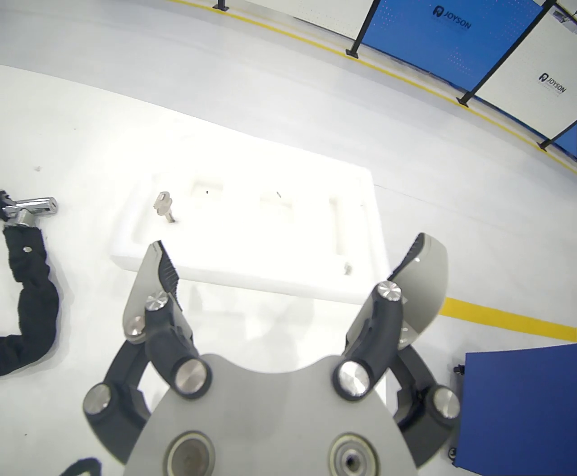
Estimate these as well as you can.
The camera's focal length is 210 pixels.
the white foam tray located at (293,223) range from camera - 24.7 centimetres.
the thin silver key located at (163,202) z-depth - 19.8 centimetres.
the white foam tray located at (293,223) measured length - 28.9 centimetres.
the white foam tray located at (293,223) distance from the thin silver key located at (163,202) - 13.5 centimetres.
